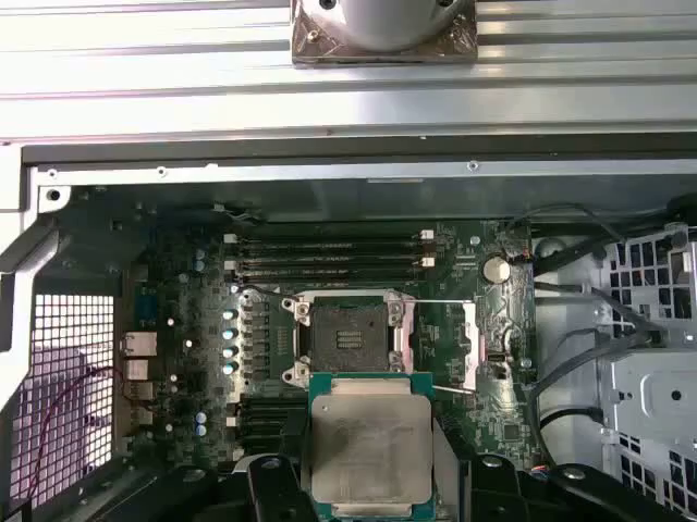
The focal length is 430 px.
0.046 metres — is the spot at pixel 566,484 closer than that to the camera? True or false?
False
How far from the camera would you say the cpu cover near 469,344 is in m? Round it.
0.33 metres
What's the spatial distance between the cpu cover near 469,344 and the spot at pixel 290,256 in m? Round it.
0.15 metres
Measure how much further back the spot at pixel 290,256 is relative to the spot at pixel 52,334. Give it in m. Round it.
0.10 metres
